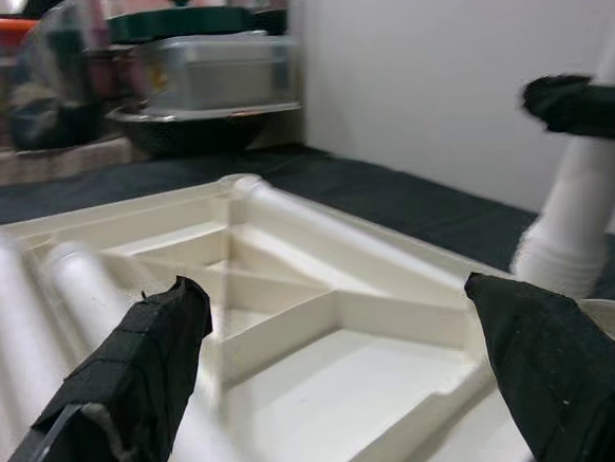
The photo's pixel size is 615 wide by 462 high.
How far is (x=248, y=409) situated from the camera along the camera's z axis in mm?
272

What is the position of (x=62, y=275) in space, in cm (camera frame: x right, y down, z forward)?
(-21.2, 3.8, 37.4)

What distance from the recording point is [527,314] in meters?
0.082

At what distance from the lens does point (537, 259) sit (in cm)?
32.4

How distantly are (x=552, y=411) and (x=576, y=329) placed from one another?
0.015 metres

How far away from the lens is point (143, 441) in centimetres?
7.0

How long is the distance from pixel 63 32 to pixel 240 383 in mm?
1082

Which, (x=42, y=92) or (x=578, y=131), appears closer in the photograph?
(x=578, y=131)

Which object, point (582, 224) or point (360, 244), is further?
point (360, 244)

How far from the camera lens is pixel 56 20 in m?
1.014

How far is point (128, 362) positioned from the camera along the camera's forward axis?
0.067 m

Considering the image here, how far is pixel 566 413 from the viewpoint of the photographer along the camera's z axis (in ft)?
0.224

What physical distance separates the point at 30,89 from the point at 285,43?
605mm

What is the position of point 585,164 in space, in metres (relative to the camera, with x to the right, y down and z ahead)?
(0.192, -0.046, 0.291)

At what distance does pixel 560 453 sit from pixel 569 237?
0.284 metres

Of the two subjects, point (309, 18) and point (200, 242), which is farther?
point (309, 18)

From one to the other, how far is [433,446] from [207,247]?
1.021 feet

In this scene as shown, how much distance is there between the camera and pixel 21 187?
0.758 m

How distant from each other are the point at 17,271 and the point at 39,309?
0.249 ft

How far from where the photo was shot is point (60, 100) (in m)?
1.050

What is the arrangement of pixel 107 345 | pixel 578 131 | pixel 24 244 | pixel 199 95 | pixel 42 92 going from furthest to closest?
1. pixel 42 92
2. pixel 199 95
3. pixel 24 244
4. pixel 578 131
5. pixel 107 345

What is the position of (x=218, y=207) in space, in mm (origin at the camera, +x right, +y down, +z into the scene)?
(-120, -31, 577)

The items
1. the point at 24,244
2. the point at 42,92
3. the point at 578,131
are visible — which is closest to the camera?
the point at 578,131
